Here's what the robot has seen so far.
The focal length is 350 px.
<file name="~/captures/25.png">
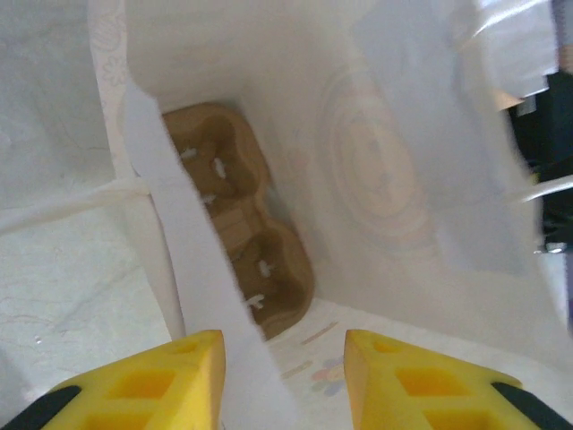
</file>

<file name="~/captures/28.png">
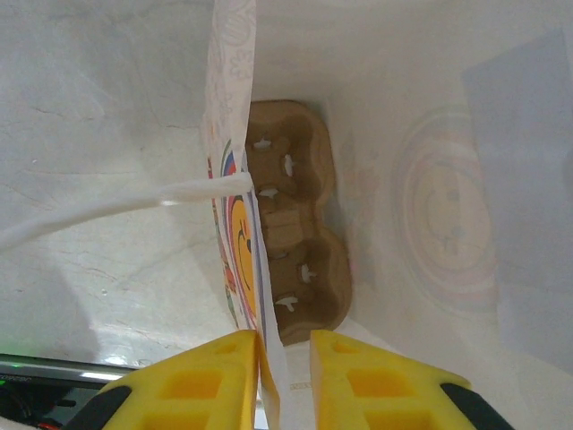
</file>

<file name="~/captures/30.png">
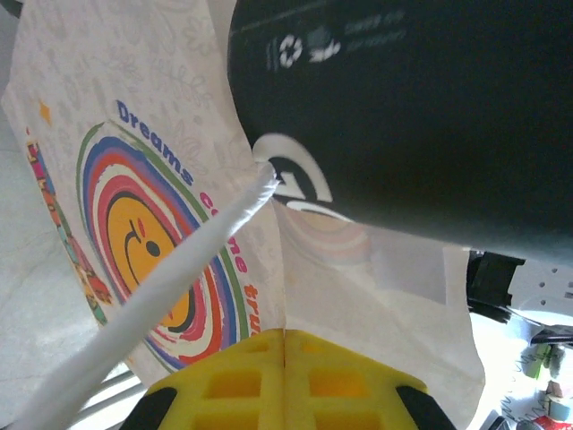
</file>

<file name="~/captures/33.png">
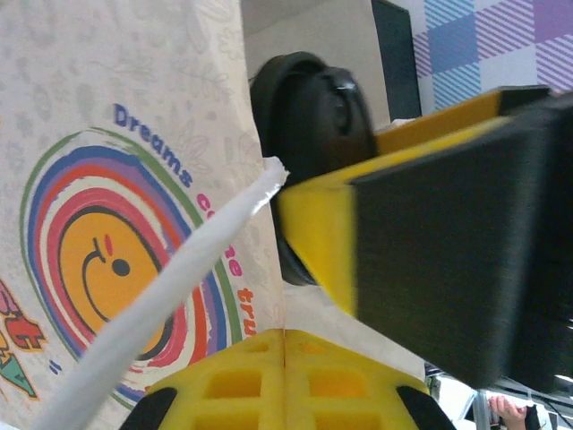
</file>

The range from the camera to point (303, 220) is 0.098 meters.
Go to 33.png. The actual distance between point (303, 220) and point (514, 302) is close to 0.052 meters.
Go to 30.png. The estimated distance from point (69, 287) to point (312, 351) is 0.303 meters.
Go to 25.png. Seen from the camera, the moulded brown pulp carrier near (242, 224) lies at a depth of 0.328 meters.
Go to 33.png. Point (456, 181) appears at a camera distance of 0.064 meters.
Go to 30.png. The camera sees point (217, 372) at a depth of 0.070 meters.
